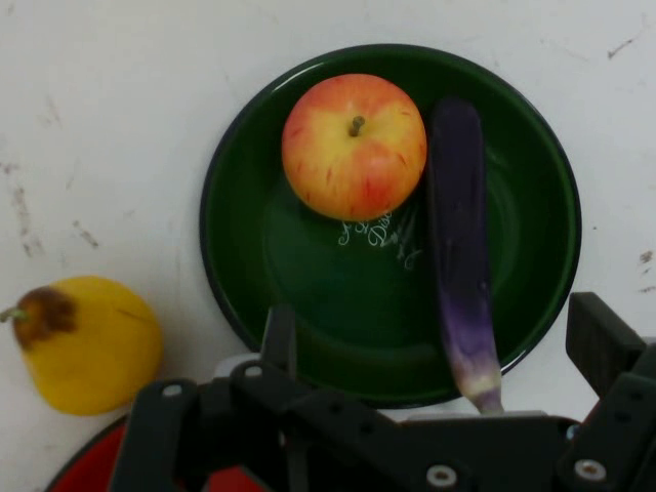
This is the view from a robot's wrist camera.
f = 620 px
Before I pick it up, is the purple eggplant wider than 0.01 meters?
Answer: Yes.
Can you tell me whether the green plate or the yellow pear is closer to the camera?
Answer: The yellow pear, it seems.
